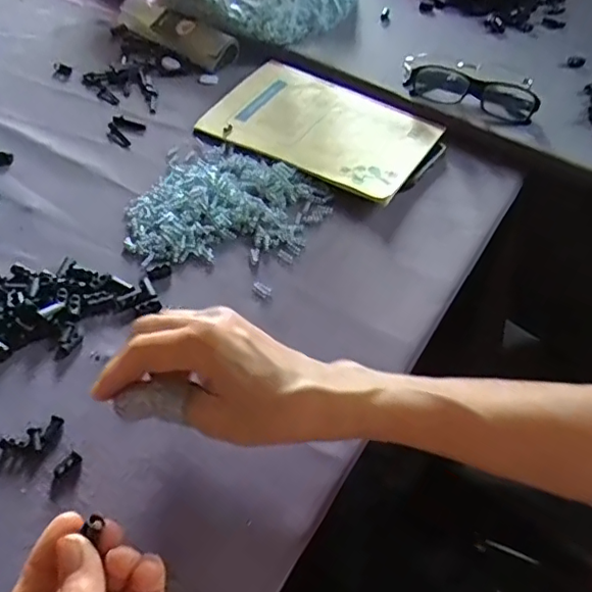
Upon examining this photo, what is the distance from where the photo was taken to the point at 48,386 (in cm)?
37.2

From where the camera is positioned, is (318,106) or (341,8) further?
(341,8)

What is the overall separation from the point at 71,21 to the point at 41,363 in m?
0.497

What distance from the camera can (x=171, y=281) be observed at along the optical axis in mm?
438

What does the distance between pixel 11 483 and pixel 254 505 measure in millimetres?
138

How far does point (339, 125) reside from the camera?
22.34 inches

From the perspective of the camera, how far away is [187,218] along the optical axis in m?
0.470

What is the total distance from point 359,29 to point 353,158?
260 mm

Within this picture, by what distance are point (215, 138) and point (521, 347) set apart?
0.497m

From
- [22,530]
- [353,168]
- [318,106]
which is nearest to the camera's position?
[22,530]

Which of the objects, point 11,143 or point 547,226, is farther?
point 547,226

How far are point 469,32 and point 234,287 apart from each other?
1.677ft

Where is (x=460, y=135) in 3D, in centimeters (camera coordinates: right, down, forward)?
(16.7, -16.3, 58.9)

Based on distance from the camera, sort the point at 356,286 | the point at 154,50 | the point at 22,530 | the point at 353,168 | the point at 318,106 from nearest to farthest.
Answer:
1. the point at 22,530
2. the point at 356,286
3. the point at 353,168
4. the point at 318,106
5. the point at 154,50

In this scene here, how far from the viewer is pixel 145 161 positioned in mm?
531

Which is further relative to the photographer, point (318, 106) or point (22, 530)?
point (318, 106)

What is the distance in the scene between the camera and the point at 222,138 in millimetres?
556

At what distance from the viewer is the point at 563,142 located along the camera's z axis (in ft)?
1.875

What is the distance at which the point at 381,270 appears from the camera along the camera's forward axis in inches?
18.55

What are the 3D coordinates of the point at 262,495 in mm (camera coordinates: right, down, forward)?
(-19, 116, 336)

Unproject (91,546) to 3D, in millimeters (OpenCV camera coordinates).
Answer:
(-93, 113, 263)

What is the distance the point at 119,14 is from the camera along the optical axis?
0.691 metres

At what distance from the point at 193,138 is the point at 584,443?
16.74 inches
